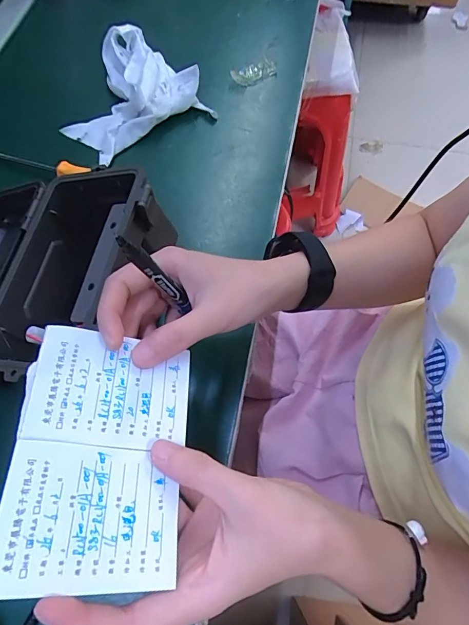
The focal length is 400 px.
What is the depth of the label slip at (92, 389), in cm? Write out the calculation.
Endpoints: (26, 387), (188, 387)
Real span ≈ 9.4 cm
Span in the image = 188 - 26 = 162 px
Depth = focal length · real span / span in the image = 400 · 9.4 / 162 = 23.2 cm
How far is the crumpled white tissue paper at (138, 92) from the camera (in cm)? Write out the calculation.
Endpoints: (102, 45), (217, 118)
Real span ≈ 16.2 cm
Span in the image = √((217 - 102)² + (118 - 45)²) = 136 px
Depth = focal length · real span / span in the image = 400 · 16.2 / 136 = 47.6 cm
